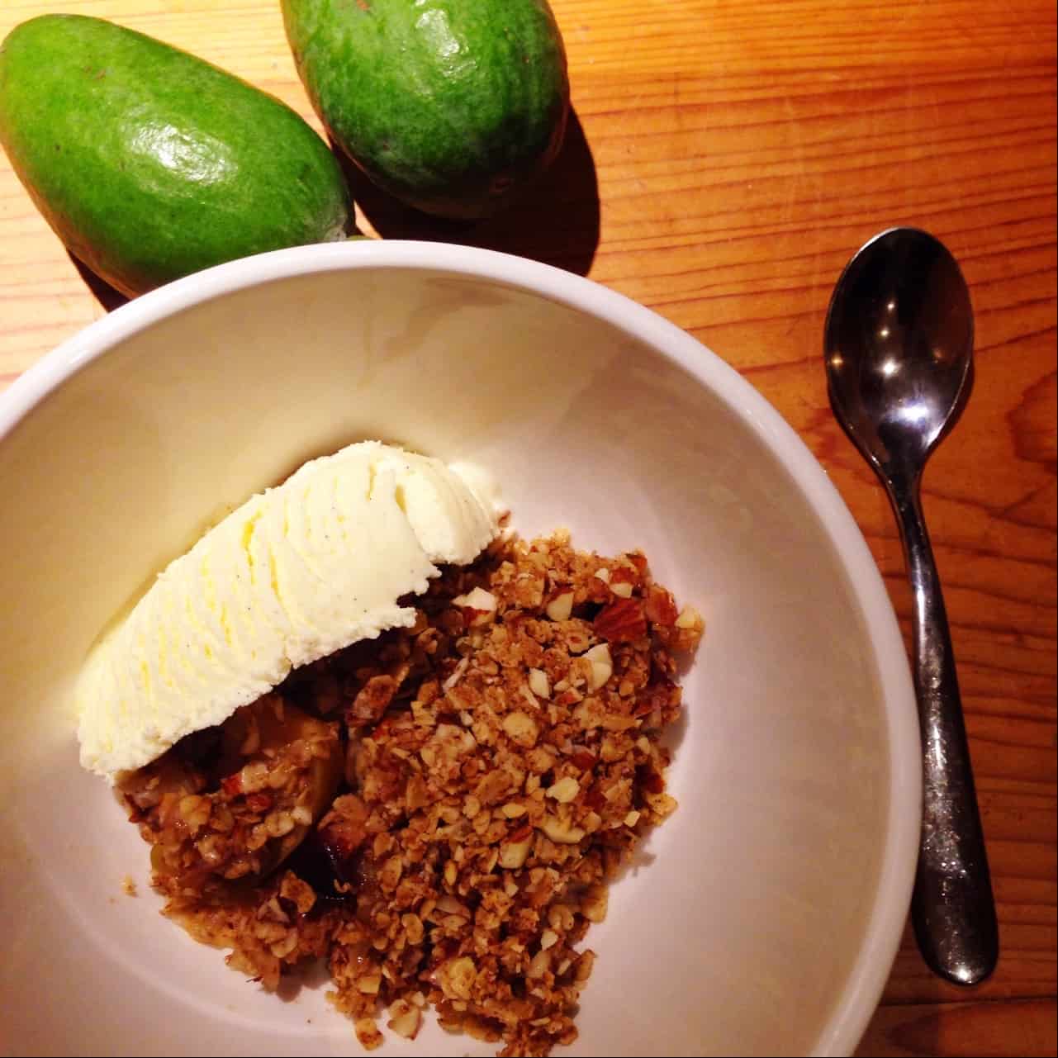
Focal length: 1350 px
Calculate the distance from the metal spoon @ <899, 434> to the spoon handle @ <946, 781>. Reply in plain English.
Looks like 6.7 centimeters.
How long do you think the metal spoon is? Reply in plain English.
around 14.7 centimeters
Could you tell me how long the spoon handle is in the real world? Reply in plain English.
Estimated 9.4 centimeters.
